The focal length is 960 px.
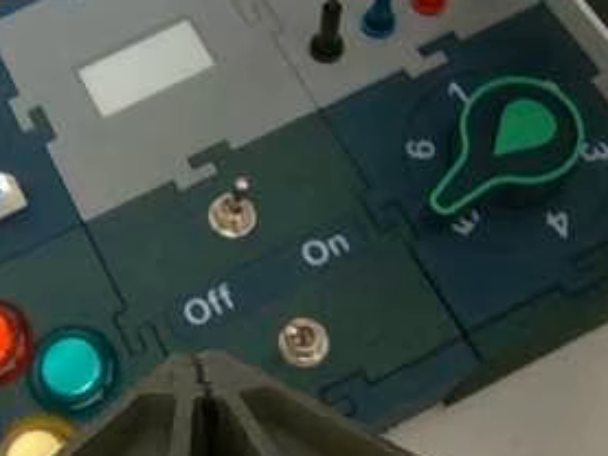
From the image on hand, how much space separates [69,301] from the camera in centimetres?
33.4

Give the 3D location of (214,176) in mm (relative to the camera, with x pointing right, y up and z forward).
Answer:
(-35, 19, 355)

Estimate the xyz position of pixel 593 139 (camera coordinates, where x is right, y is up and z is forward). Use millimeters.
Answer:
(103, 32, 369)

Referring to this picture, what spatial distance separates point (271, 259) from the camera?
1.130ft

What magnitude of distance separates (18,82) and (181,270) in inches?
4.09

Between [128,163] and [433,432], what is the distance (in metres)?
0.152

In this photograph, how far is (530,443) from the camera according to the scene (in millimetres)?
372

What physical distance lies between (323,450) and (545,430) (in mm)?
291

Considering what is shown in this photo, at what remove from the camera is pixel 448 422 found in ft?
1.218

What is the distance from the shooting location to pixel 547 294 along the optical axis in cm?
34.8

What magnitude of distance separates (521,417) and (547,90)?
4.79 inches

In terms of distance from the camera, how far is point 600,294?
35.5cm

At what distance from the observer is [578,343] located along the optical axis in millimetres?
387

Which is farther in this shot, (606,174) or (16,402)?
(606,174)

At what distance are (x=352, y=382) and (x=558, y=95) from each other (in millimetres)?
127

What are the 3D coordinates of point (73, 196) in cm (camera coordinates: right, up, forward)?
(-8.7, 1.2, 34.9)

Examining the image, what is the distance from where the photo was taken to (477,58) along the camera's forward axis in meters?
0.380

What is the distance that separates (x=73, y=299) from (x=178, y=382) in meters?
0.223

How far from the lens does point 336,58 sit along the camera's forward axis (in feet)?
1.234
